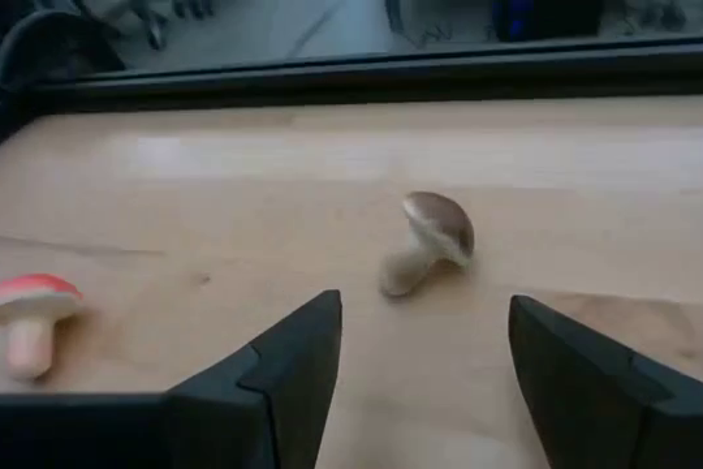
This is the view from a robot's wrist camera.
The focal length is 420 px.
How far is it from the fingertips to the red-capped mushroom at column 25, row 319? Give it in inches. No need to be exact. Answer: 6 inches.
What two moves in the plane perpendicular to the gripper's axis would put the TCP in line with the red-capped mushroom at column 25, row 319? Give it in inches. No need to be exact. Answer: Left: 6 inches and down: 1 inch.
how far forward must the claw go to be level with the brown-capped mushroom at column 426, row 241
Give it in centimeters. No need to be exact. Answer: 4 centimeters.
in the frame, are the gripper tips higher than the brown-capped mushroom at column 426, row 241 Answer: No.
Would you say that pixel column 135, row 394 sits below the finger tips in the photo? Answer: Yes.
